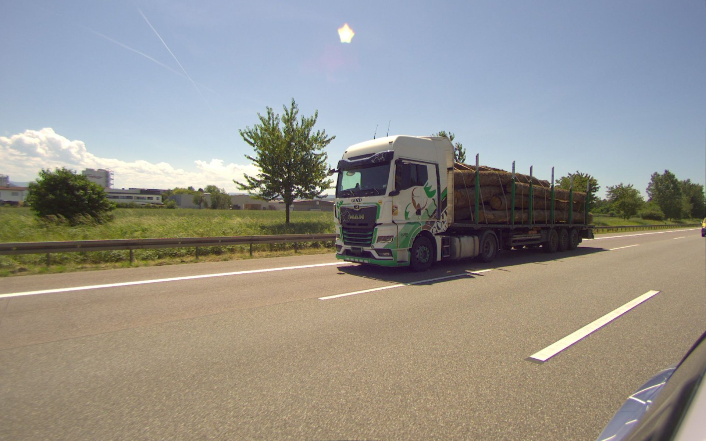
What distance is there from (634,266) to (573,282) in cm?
473

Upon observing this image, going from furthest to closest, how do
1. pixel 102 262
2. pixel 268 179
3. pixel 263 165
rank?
pixel 268 179
pixel 263 165
pixel 102 262

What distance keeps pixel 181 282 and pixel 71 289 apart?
213cm

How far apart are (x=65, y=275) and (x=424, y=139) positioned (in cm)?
992

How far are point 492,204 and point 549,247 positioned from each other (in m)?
4.80

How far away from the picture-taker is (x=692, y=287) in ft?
25.4

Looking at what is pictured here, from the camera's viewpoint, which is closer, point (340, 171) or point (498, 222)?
point (340, 171)

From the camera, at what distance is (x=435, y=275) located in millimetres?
9318

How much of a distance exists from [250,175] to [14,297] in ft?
47.5

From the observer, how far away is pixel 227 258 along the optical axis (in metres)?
12.4

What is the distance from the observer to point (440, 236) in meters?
11.0

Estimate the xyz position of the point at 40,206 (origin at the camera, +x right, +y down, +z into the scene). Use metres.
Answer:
(-11.92, -0.36, 14.14)

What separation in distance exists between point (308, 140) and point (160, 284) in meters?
14.4

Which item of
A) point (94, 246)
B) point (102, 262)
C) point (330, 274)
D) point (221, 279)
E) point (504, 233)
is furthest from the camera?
point (504, 233)

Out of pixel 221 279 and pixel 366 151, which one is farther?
pixel 366 151

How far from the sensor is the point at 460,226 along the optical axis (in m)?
12.4

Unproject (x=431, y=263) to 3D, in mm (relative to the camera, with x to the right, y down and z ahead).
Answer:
(2381, 1299, 10473)

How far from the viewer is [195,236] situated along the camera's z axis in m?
15.0

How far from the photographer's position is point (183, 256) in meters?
13.7

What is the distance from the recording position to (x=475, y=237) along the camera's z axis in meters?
11.9

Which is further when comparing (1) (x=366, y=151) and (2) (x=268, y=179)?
(2) (x=268, y=179)

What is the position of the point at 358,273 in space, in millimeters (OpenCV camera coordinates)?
(269, 1443, 9482)

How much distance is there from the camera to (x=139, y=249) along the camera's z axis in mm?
13099
